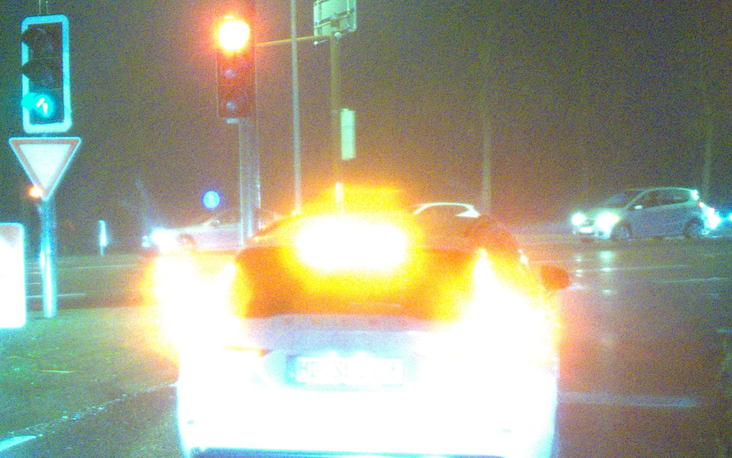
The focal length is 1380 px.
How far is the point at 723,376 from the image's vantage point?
38.9 ft

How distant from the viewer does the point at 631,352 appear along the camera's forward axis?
13502 mm

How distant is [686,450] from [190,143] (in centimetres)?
5238

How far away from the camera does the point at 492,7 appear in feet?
167

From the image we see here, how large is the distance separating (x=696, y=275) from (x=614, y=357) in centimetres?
1176

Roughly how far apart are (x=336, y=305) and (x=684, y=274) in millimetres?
18938

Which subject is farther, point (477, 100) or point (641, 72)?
point (641, 72)

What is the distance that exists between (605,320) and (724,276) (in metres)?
8.25

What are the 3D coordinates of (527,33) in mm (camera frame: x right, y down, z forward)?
(6090, -7292, 51726)

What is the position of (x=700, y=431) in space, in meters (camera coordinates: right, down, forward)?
(2.24, 1.34, 9.21)

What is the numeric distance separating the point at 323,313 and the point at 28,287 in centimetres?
453

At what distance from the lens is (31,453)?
835 cm

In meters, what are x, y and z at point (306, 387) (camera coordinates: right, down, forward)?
(-0.26, 0.68, 5.96)

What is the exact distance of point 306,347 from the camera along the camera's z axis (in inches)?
236

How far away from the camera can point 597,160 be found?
6622 centimetres

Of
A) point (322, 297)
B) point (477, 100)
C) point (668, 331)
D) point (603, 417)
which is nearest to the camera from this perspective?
point (322, 297)

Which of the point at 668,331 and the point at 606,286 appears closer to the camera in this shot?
the point at 668,331

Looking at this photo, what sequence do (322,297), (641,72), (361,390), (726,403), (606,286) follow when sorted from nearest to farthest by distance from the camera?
(361,390)
(322,297)
(726,403)
(606,286)
(641,72)

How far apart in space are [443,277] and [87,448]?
3.37 m

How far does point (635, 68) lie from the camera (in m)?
66.4

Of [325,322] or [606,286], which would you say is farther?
[606,286]

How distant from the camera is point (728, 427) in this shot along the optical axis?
9.34m

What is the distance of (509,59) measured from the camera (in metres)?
51.1
